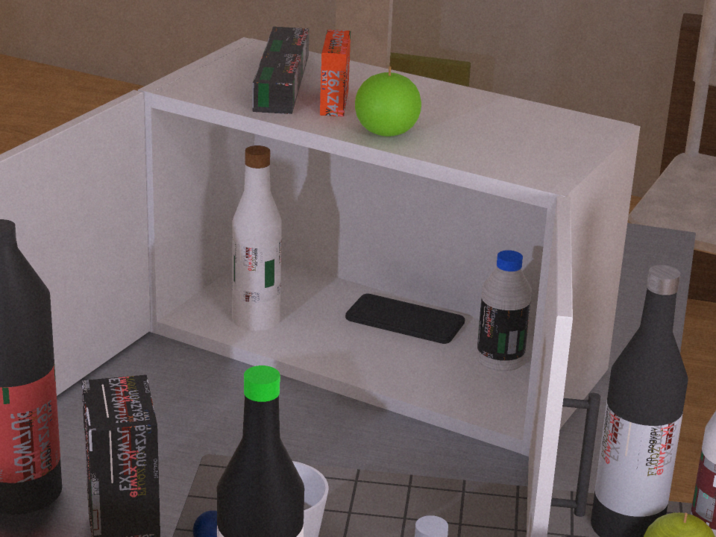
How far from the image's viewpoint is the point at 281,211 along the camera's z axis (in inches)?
80.06

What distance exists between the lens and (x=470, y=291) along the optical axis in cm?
193.5

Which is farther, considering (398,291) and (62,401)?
(398,291)

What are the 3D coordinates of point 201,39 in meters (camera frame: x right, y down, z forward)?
(-0.477, -0.697, 4.640)

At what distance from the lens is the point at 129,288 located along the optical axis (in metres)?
1.850

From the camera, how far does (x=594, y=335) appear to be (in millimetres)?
1787

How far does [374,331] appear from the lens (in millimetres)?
1906

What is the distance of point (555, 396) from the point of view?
1.366 metres

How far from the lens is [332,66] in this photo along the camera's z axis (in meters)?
1.697

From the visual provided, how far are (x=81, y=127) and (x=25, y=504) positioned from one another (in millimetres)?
417

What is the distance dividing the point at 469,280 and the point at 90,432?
652 millimetres

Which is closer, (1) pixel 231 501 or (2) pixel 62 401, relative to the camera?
(1) pixel 231 501

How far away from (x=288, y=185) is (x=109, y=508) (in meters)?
0.656

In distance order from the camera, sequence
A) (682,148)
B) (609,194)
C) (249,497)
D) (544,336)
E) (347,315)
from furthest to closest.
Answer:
(682,148), (347,315), (609,194), (544,336), (249,497)

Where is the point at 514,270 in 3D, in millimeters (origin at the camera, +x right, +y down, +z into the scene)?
(184, 2, 1787)

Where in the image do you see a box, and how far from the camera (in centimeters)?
(280,71), 174.4 centimeters

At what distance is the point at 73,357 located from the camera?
5.852ft

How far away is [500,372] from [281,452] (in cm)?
58.7
